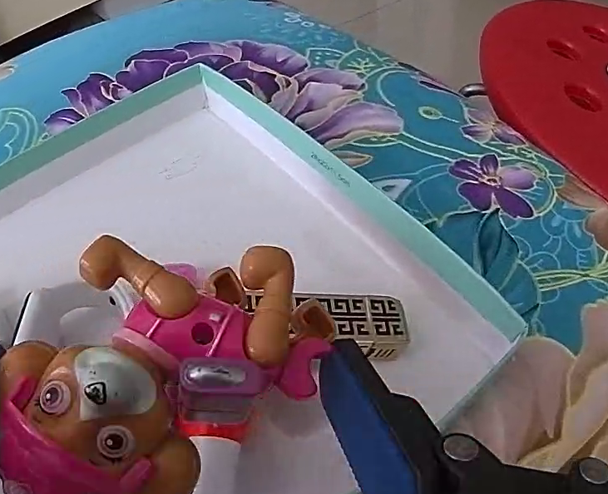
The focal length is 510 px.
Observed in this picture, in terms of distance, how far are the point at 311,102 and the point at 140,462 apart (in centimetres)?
24.9

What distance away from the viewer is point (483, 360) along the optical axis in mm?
192

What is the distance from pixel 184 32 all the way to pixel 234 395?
0.347 metres

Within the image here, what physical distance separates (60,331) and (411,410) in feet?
0.491

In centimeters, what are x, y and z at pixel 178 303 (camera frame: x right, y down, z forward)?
(-2.6, 1.2, 10.4)

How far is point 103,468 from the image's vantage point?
0.275 feet

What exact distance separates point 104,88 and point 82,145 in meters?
0.078

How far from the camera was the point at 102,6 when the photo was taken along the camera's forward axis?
1.248m

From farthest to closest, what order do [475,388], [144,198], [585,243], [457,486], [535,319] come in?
[144,198] → [585,243] → [535,319] → [475,388] → [457,486]

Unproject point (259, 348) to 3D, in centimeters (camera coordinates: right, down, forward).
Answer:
(-0.9, 2.1, 10.4)

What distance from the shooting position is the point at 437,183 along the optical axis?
0.253 meters

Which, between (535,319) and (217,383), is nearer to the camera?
(217,383)

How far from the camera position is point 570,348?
0.632 ft

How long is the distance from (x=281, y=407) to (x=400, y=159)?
0.144m

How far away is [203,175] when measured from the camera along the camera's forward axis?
26.5 centimetres

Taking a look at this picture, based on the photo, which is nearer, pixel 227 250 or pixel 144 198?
pixel 227 250

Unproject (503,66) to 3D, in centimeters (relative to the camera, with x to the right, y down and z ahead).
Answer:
(15.2, -12.3, 33.6)

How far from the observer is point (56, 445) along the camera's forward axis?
0.079 metres

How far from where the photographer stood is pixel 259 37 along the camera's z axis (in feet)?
1.178

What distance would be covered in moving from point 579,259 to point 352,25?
119.6 cm

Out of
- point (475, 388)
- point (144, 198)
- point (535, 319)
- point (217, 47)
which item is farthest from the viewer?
point (217, 47)

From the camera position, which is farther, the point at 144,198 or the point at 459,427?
the point at 144,198

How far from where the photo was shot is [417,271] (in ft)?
0.693
